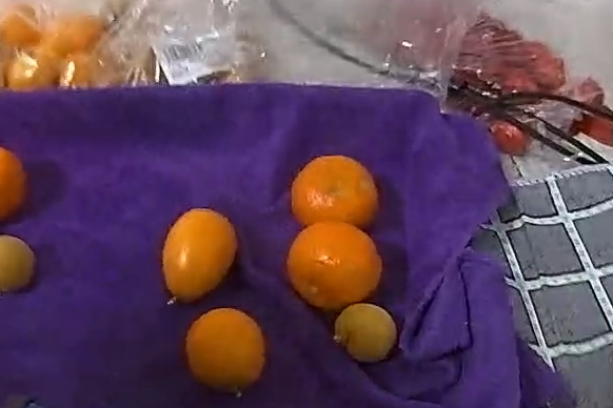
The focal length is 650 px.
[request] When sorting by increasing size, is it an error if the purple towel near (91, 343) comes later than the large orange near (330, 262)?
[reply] no
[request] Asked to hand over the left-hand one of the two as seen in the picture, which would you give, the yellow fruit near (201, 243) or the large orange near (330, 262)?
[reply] the yellow fruit
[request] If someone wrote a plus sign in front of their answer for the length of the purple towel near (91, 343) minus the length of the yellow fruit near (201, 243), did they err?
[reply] no
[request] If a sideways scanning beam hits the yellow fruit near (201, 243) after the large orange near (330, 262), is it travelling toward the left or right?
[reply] left
